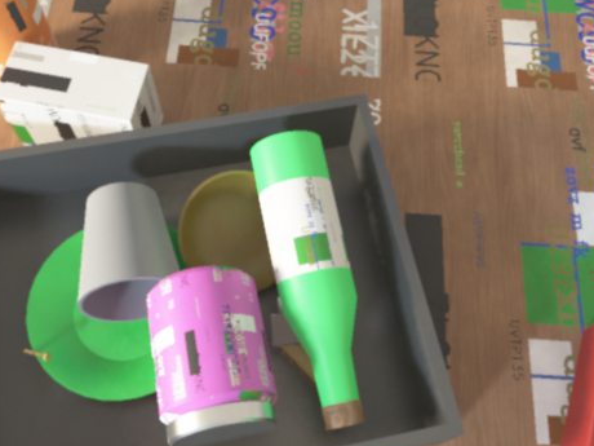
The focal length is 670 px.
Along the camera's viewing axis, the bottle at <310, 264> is 20.0 inches out.
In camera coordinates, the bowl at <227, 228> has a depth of 23.3 inches.
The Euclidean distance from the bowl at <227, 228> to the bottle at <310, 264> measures 4.5 inches.
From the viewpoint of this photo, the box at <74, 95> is 22.7 inches away.
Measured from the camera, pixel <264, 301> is 23.4 inches away.
